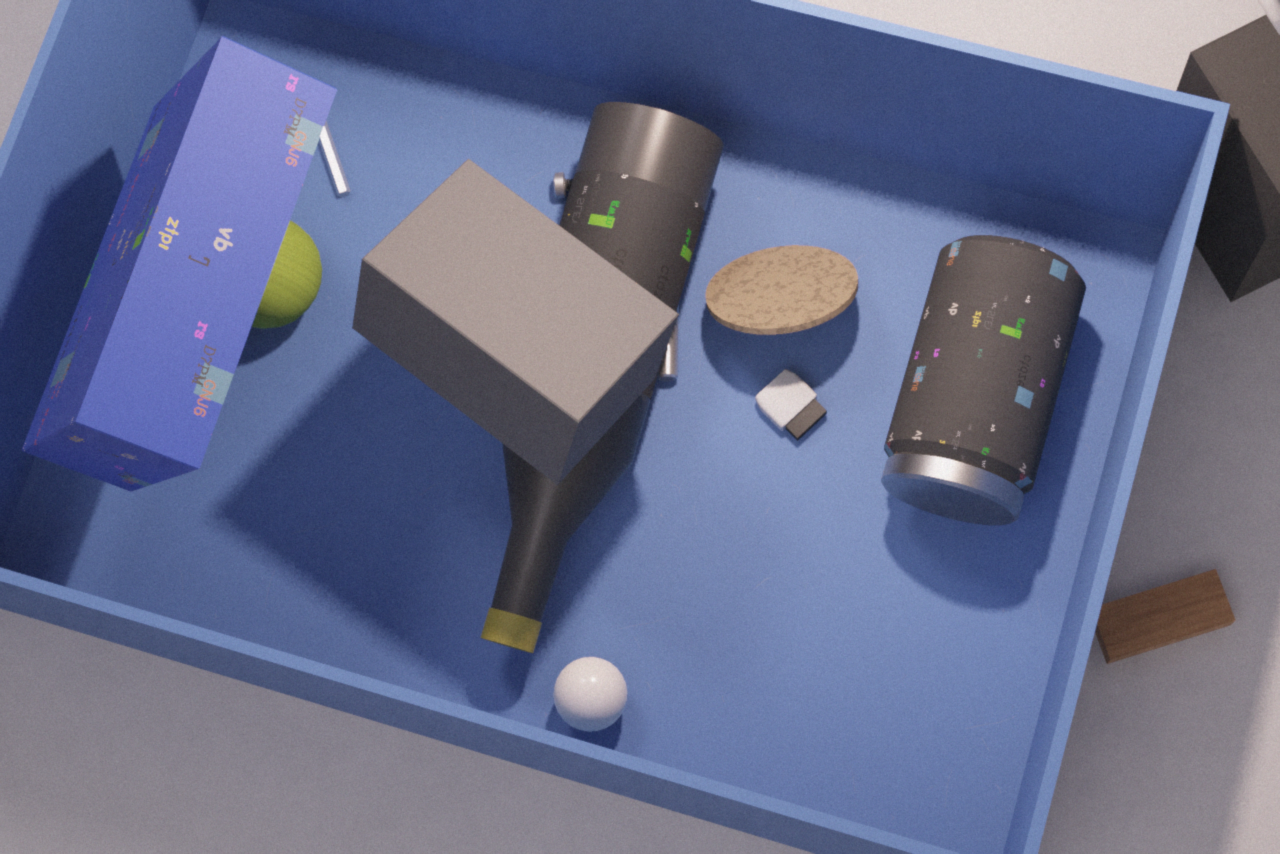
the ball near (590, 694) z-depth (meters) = 1.177
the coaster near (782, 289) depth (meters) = 1.236
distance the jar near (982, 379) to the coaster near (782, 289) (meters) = 0.135
